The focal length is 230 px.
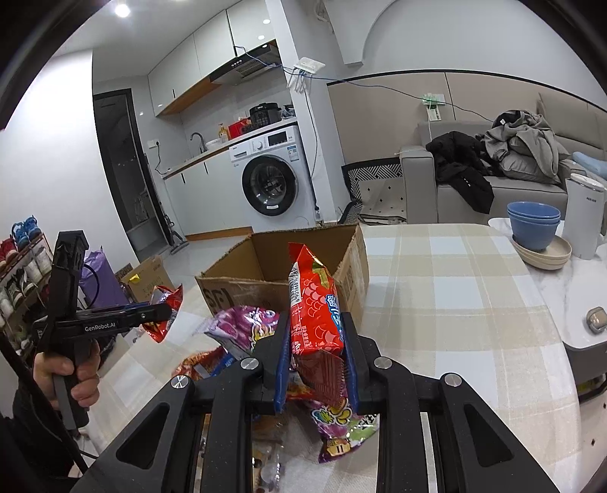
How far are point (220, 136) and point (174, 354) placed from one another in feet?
8.414

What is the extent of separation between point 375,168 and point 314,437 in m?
2.181

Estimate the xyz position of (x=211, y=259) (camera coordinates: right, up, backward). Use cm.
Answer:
(-96.7, 2.3, -205.6)

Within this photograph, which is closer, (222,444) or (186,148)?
(222,444)

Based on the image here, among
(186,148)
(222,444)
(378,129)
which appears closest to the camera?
(222,444)

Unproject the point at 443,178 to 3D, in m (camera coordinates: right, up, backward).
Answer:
(0.765, 0.493, -1.151)

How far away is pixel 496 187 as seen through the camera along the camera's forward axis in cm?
101.2

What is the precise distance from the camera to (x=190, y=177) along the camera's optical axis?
224.5cm

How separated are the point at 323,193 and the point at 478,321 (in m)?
1.792

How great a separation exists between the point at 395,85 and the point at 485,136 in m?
0.907

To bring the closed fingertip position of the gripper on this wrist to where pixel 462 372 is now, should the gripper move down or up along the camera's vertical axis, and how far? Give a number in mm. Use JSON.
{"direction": "down", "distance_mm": 87}

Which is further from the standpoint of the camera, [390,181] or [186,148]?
[186,148]

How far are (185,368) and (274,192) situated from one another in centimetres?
194.9

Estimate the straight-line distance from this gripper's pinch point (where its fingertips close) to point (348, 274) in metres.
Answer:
0.131

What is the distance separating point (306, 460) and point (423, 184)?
55.40 inches

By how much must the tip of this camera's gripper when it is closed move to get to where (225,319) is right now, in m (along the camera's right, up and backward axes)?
(-0.079, -0.014, -0.063)

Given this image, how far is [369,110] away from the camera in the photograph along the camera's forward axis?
1.765 metres

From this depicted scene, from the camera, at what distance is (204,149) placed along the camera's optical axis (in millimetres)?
2500

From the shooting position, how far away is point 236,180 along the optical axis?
6.704 ft

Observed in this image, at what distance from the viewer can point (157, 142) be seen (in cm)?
219.0

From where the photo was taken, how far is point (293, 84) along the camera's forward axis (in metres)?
1.389

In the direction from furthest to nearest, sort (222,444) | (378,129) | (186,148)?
(186,148), (378,129), (222,444)

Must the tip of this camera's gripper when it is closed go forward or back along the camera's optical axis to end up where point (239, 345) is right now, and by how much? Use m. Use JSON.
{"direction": "forward", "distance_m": 0.050}

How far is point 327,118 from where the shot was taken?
1.792 meters

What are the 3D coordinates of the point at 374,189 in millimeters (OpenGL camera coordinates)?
(590, 703, -2116)

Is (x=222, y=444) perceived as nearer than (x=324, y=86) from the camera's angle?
Yes

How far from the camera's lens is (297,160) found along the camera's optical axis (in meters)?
1.743
